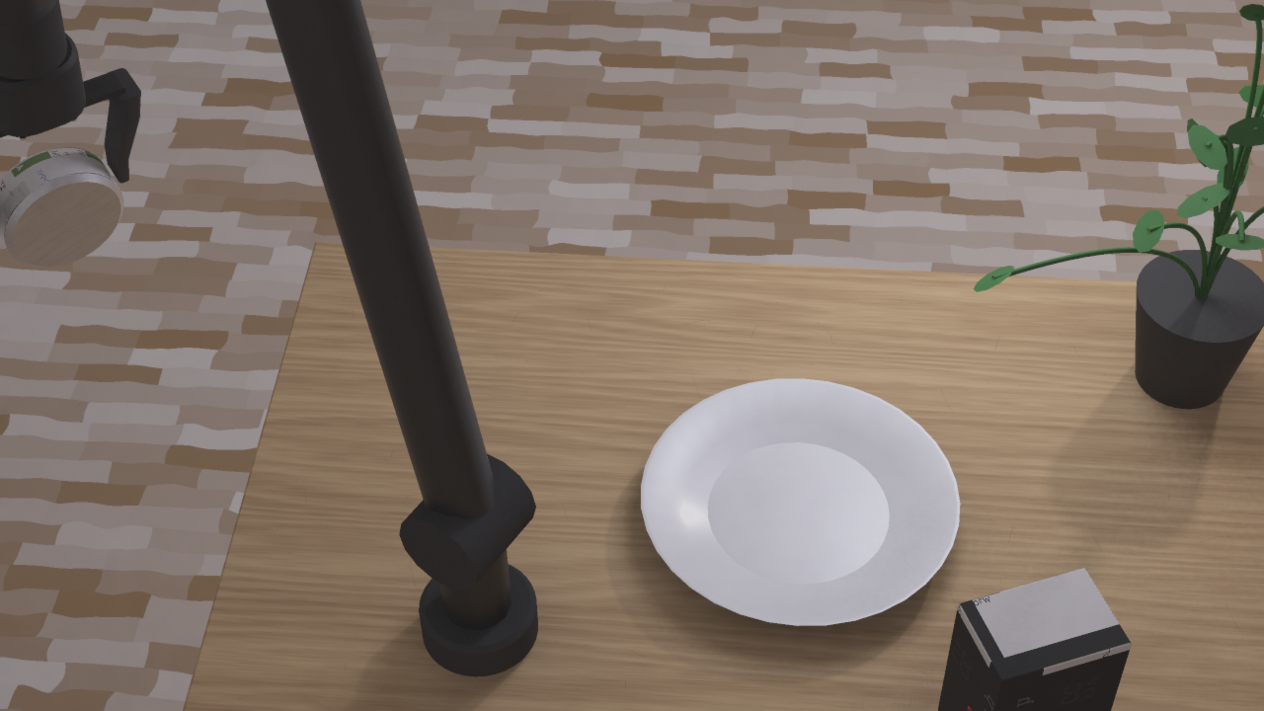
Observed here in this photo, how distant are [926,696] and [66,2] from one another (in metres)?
2.13

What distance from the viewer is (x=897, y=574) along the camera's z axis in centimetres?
137.2

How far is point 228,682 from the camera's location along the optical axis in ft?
4.36

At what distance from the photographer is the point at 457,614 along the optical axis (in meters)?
1.31

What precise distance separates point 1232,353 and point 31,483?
1.47 metres

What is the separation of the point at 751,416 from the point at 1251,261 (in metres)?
1.31

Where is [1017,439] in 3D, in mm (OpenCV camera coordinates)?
(297, 65, 1477)

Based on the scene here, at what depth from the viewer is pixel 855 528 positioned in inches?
55.64

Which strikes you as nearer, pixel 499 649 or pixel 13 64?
pixel 13 64

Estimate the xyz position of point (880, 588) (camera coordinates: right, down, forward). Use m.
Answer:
(0.177, 0.165, 1.363)

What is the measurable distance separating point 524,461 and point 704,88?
1.45 metres

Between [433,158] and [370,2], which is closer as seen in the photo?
[433,158]

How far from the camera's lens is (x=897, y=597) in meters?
1.35

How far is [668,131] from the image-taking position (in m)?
2.75

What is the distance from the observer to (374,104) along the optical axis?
1.03m

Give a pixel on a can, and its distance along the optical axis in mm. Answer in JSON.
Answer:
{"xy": [57, 206], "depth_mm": 1283}

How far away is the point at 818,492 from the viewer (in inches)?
56.59

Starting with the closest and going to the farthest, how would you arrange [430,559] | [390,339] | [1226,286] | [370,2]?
1. [390,339]
2. [430,559]
3. [1226,286]
4. [370,2]
